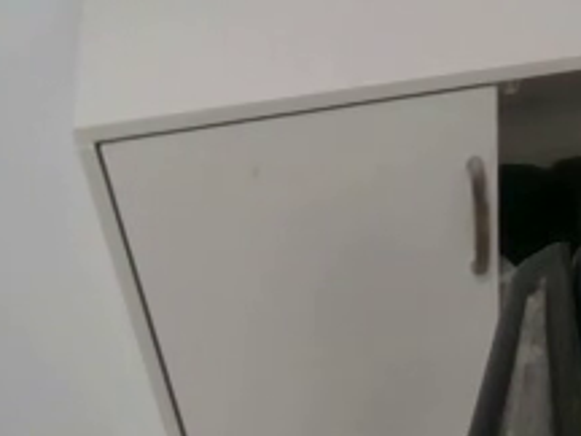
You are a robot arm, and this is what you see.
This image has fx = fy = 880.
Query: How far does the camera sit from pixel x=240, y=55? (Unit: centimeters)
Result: Looks like 52.7 cm.
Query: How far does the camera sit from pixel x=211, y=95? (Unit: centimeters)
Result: Looks like 47.5 cm.
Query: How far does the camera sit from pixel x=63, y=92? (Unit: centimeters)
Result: Looks like 71.3 cm.
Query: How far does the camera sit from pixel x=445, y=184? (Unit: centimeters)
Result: Looks like 50.7 cm.
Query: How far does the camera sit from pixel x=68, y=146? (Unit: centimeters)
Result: Looks like 73.0 cm.
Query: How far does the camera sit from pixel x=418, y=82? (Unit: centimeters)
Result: Looks like 47.4 cm.
